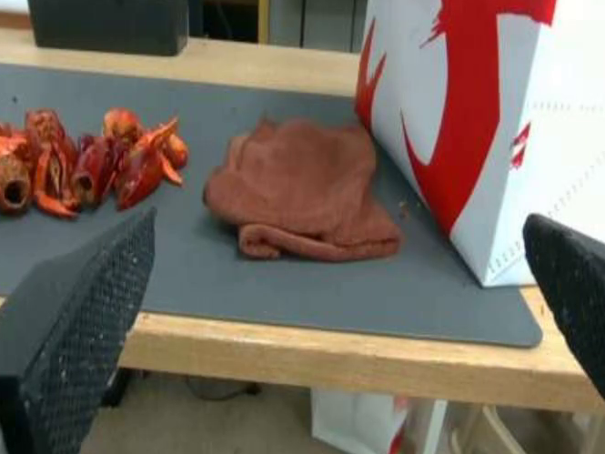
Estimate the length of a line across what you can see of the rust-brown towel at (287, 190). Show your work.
Real size: about 12.6 cm
Edge pixels: (205, 190), (369, 190)
Size in pixels = 369 - 205 = 164 px
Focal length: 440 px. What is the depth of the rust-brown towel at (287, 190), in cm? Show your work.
Distance from the camera = focal length * real size / size in pixels = 440 * 12.6 / 164 = 33.8 cm
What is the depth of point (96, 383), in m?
0.087
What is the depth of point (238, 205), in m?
0.307
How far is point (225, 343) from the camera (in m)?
0.246
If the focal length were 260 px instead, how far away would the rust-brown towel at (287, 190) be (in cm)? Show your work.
Distance from the camera = focal length * real size / size in pixels = 260 * 12.6 / 164 = 20.0 cm
